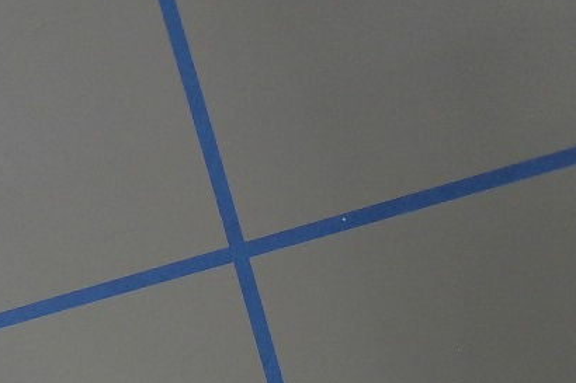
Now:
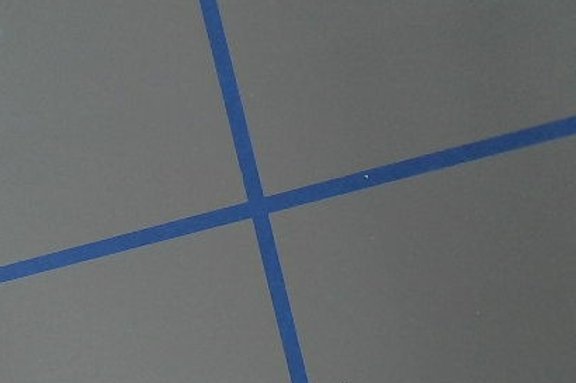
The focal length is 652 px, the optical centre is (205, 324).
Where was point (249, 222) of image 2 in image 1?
[230, 266]
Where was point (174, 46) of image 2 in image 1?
[152, 98]
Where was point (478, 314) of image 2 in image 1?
[457, 351]
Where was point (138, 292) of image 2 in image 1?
[124, 337]
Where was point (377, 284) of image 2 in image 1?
[357, 323]
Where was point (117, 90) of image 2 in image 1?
[97, 141]
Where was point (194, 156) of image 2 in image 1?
[175, 203]
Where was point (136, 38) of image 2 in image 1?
[115, 91]
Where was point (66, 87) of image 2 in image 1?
[48, 140]
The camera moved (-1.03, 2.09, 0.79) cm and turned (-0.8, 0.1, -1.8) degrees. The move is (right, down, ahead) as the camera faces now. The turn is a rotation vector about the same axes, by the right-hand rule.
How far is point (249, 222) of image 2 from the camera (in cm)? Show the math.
Match in image 1: (230, 266)
Lens distortion: small
With the camera's turn undone = (230, 266) rotated by (0.8, -0.1, 1.8) degrees = (231, 258)
Parallax in y = 258 − 222 = 36 px
Pixels from centre = 258 − 324 = -66 px
Depth = (focal length × move down − pixels from centre × move ahead) / parallax = (652 × 2.09 − (-66) × 0.79) / 36 = (1362.68 − (-52.14)) / 36 = 1414.82 / 36 = 39.3 cm
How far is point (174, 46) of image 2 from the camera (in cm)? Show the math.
Match in image 1: (152, 98)
Lens distortion: small
With the camera's turn undone = (152, 98) rotated by (0.8, -0.1, 1.8) degrees = (158, 86)
Parallax in y = 86 − 46 = 40 px
Pixels from centre = 86 − 324 = -238 px
Depth = (focal length × move down − pixels from centre × move ahead) / parallax = (652 × 2.09 − (-238) × 0.79) / 40 = (1362.68 − (-188.02)) / 40 = 1550.7 / 40 = 38.8 cm
